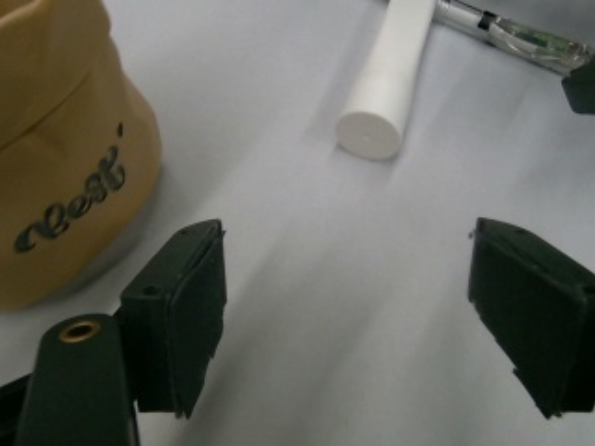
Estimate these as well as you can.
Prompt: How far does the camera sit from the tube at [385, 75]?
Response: 0.143 m.

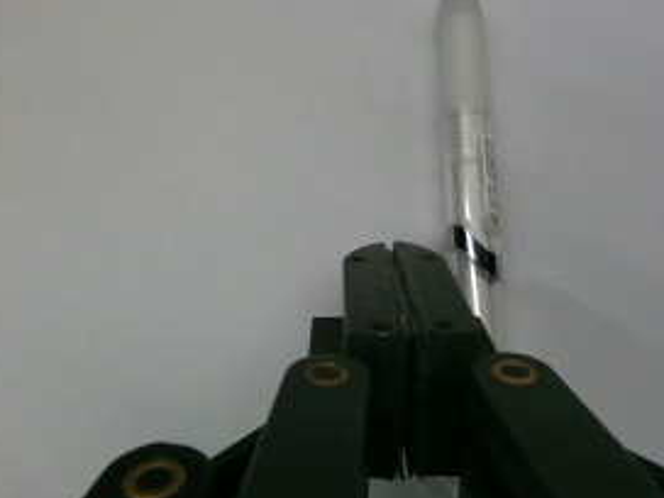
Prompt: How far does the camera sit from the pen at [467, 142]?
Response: 0.128 m.

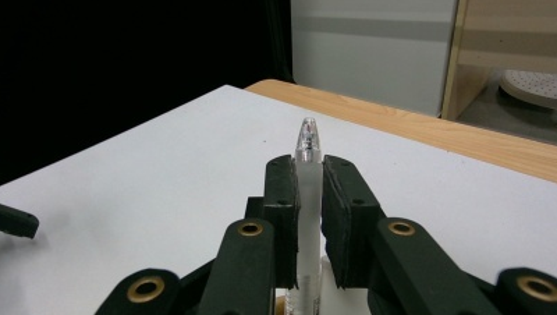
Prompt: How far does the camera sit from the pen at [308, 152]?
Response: 0.095 m.

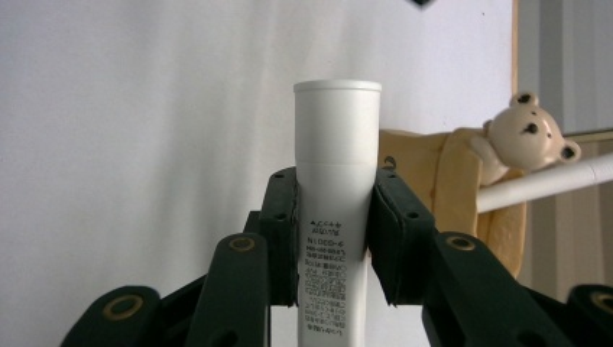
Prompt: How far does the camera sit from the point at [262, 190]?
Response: 0.153 m.

